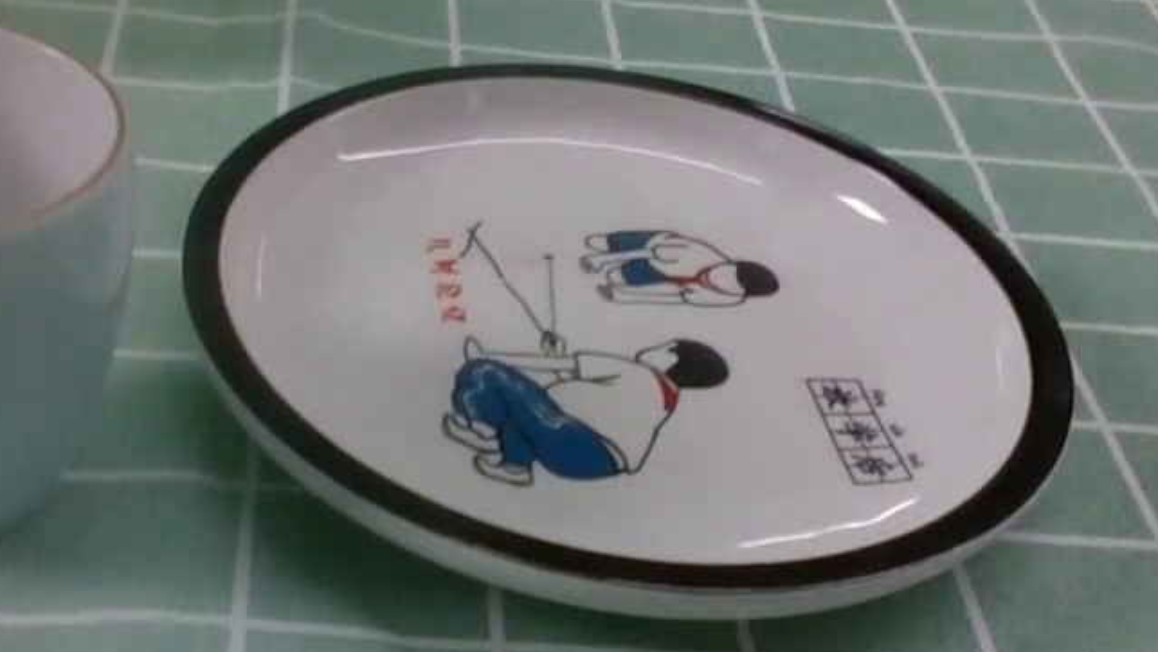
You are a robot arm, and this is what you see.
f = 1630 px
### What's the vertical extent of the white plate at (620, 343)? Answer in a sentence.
Its top is 0.023m up.

